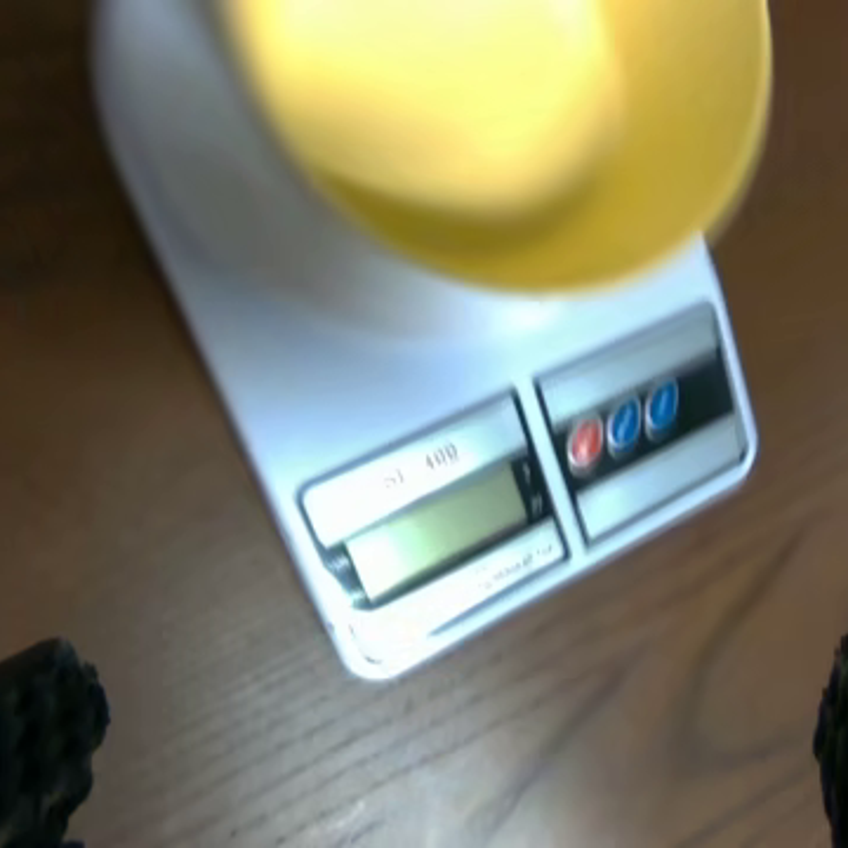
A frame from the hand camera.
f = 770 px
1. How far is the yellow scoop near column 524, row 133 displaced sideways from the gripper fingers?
Right 1.5 cm
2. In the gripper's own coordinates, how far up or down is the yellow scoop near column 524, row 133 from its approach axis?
Up 5.3 cm
